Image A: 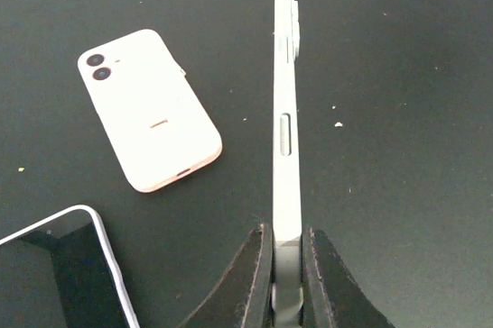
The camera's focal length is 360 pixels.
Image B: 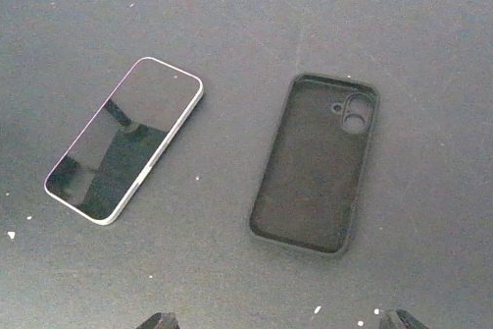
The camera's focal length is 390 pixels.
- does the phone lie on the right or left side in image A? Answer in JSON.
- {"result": "left"}
